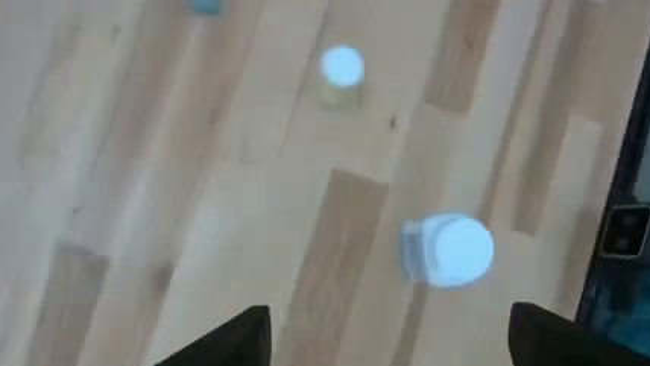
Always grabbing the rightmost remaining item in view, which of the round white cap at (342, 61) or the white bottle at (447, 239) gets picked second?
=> The round white cap
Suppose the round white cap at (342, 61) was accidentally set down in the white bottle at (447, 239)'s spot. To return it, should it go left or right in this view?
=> Left
